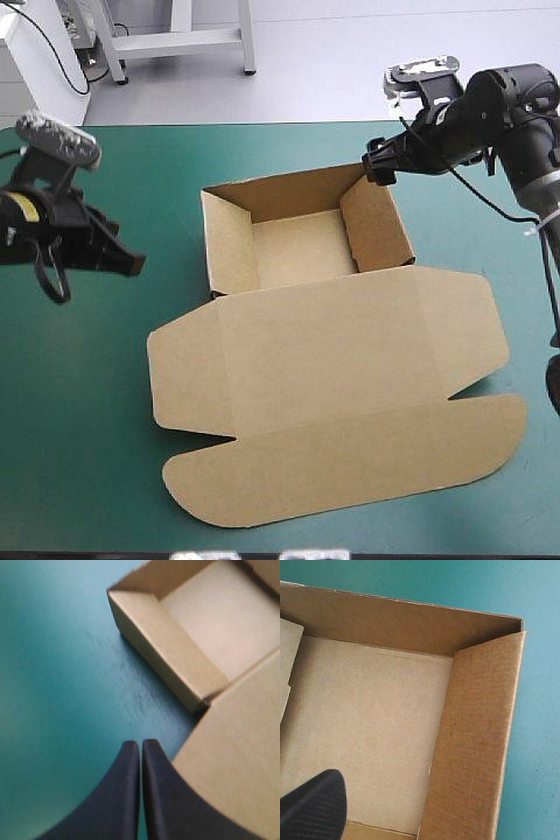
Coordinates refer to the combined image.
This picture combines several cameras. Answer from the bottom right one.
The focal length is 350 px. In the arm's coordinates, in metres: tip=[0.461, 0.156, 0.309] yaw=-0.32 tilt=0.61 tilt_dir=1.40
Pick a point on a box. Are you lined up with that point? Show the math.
Box: pixel (476, 749)
Going straight down, the gripper lands at: (486, 794)
Error right in the picture: about -0.008 m
Error up in the picture: about 0.032 m
Picture right, in the arm's axes = (cos(yaw), sin(yaw)) = (cos(-0.32), sin(-0.32)) = (0.949, -0.315)
Picture up, in the arm's axes = (-sin(yaw), cos(yaw)) = (0.315, 0.949)
Move = error right * picture right + error up * picture up = -0.008 * (0.949, -0.315) + 0.032 * (0.315, 0.949) = (0.002, 0.033) m
New position = tip + move = (0.461, 0.156) + (0.002, 0.033) = (0.463, 0.189) m
Distance to move = sqrt(0.002^2 + 0.033^2) = 0.033 m
Lined up (within 0.02 m)? 0.033 >= 0.02, so no
